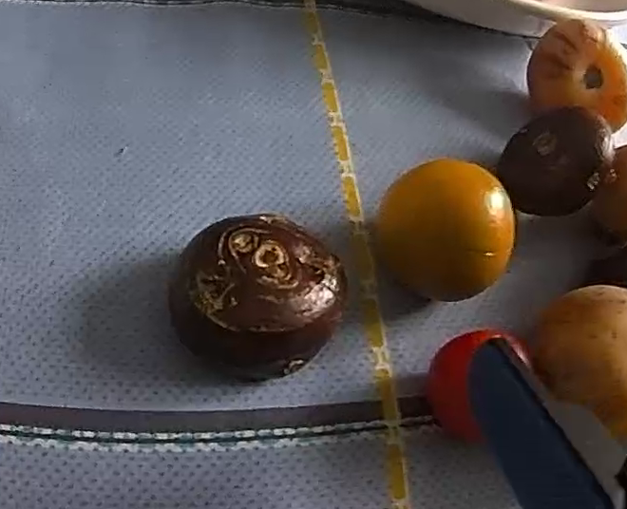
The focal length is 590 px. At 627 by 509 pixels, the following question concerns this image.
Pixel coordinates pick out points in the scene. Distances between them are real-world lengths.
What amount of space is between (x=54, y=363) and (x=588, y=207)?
0.18 metres

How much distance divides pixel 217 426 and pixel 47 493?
0.141 ft

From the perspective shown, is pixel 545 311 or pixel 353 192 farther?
pixel 353 192

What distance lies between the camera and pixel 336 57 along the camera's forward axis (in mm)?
212

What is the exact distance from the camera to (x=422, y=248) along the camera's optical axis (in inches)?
5.79

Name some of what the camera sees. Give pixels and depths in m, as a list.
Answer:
- blue cloth (47, 90): 0.173 m
- dark brown fruit (258, 294): 0.132 m

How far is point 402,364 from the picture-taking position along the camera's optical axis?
0.503 feet

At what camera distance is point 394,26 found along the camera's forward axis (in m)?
0.23

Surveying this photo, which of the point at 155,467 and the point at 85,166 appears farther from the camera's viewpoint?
the point at 85,166

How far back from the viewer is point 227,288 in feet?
0.43

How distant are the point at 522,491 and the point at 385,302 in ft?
0.25

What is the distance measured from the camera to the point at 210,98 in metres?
0.19

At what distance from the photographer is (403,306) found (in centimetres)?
16.3

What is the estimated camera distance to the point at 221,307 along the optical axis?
12.9cm

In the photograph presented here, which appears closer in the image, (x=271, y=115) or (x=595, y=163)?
(x=595, y=163)

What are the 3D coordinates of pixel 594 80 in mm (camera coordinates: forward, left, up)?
(199, -109, 62)

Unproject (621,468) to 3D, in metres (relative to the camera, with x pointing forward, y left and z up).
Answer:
(0.075, -0.047, -0.033)

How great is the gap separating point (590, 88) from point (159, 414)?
0.19m
